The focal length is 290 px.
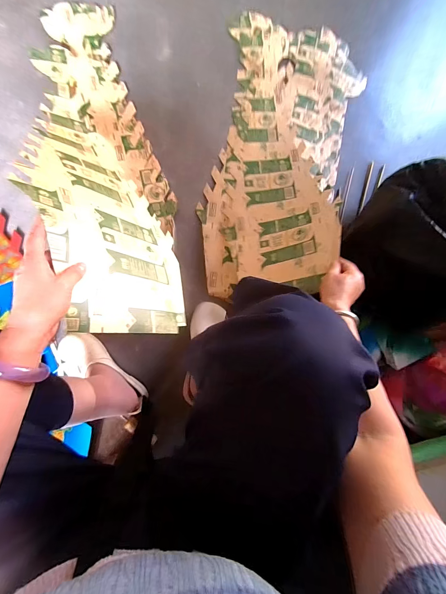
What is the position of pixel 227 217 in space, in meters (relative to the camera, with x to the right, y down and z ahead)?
(0.010, -0.196, 0.698)

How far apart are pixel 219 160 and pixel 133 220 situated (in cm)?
33.3

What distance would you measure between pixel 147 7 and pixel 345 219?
29.14 inches

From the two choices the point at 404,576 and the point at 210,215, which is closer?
the point at 404,576

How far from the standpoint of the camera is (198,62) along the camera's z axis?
2.400 ft

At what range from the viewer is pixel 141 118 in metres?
0.703

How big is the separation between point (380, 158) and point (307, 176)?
0.265 metres

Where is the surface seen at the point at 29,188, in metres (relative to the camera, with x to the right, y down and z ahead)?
(-0.252, -0.141, 0.369)

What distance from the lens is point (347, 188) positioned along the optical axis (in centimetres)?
76.8

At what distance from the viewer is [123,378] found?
0.619 metres

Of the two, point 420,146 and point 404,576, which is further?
point 420,146

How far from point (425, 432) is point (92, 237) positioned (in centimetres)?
77.3

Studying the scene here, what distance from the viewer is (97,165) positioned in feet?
1.872

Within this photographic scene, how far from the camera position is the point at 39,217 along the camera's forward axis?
35.2 centimetres

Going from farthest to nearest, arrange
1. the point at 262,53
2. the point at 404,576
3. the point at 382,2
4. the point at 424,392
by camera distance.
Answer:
the point at 382,2 > the point at 262,53 > the point at 424,392 > the point at 404,576

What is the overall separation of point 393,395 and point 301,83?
834mm

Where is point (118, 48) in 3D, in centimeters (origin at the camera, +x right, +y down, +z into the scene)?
(-26.0, -61.9, 70.0)

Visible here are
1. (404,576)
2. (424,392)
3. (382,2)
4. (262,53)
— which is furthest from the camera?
(382,2)

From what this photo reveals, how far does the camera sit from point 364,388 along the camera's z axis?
0.226m

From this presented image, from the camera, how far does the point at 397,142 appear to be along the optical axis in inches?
31.74

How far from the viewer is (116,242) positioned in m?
0.440

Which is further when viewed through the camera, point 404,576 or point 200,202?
point 200,202

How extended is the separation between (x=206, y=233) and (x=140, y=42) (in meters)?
0.513
